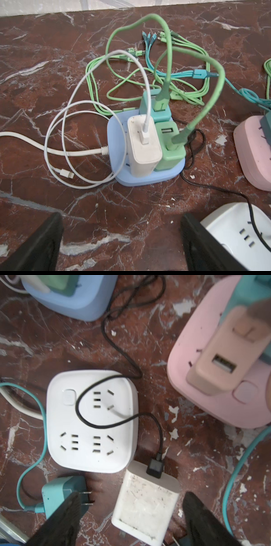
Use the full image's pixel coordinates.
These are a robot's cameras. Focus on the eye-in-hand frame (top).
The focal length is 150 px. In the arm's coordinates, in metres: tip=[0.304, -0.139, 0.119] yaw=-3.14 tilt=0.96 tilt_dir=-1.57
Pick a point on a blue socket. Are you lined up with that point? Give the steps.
Blue socket: at (140, 179)
Where the gripper would land if lowered vertically: (119, 222)
Gap right in the image ≈ 0.025 m
Gap up in the image ≈ 0.042 m
Image right, in the arm's axes = (cos(yaw), sin(yaw)) = (cos(-3.14), sin(-3.14)) = (-1.000, -0.002)
Image up, in the arm's axes = (-sin(yaw), cos(yaw)) = (0.002, -1.000)
Move = gap right × image right + gap up × image up = 0.025 × (-1.000, -0.002) + 0.042 × (0.002, -1.000) = (-0.025, -0.042) m
Target = tip + move = (0.304, -0.139) + (-0.025, -0.042) = (0.279, -0.181) m
Distance to move = √((-0.025)² + (-0.042)²) = 0.049 m
Lined up (within 0.02 m)? 0.049 ≥ 0.02, so no
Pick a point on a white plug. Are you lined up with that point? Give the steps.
White plug: at (142, 147)
Where the gripper would land if lowered vertically: (119, 222)
Gap right in the image ≈ 0.020 m
Gap up in the image ≈ 0.055 m
Image right, in the arm's axes = (cos(yaw), sin(yaw)) = (cos(-3.14), sin(-3.14)) = (-1.000, -0.002)
Image up, in the arm's axes = (-sin(yaw), cos(yaw)) = (0.002, -1.000)
Move = gap right × image right + gap up × image up = 0.020 × (-1.000, -0.002) + 0.055 × (0.002, -1.000) = (-0.020, -0.055) m
Target = tip + move = (0.304, -0.139) + (-0.020, -0.055) = (0.284, -0.194) m
Distance to move = √((-0.020)² + (-0.055)²) = 0.059 m
Lined up (within 0.02 m)? 0.059 ≥ 0.02, so no
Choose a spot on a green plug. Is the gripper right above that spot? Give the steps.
Green plug: at (171, 150)
Where the gripper would land if lowered vertically: (119, 222)
Gap right in the image ≈ 0.051 m
Gap up in the image ≈ 0.058 m
Image right, in the arm's axes = (cos(yaw), sin(yaw)) = (cos(-3.14), sin(-3.14)) = (-1.000, -0.002)
Image up, in the arm's axes = (-sin(yaw), cos(yaw)) = (0.002, -1.000)
Move = gap right × image right + gap up × image up = 0.051 × (-1.000, -0.002) + 0.058 × (0.002, -1.000) = (-0.051, -0.058) m
Target = tip + move = (0.304, -0.139) + (-0.051, -0.058) = (0.253, -0.197) m
Distance to move = √((-0.051)² + (-0.058)²) = 0.077 m
Lined up (within 0.02 m)? 0.077 ≥ 0.02, so no
